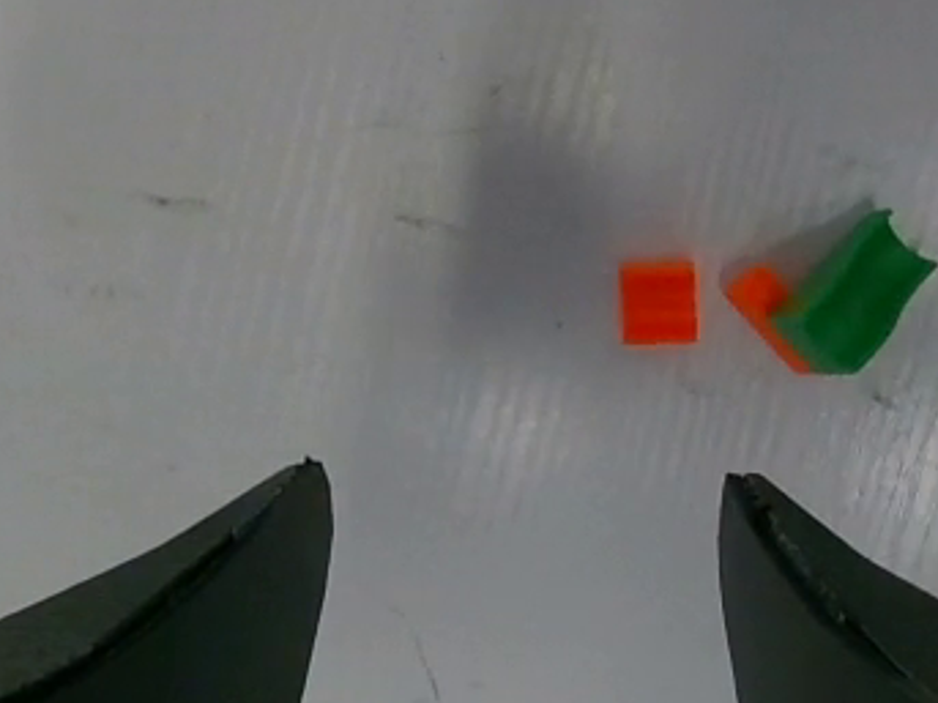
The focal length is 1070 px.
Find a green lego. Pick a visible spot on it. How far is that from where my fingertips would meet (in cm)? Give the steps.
Where the fingertips would meet: pixel (522, 495), depth ≈ 14.9 cm
Green lego: pixel (851, 299), depth ≈ 21.0 cm
Ahead = object depth − fingertip depth = 21.0 − 14.9 = 6.1 cm
Right of the fingertips ≈ 6.2 cm
Down from the fingertips ≈ -3.1 cm
Distance = √(ahead² + right² + down²) = √(6.1² + 6.2² + (-3.1)²) = 9.2 cm
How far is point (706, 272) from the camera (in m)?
0.23
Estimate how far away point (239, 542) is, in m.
0.11
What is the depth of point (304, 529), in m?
0.14
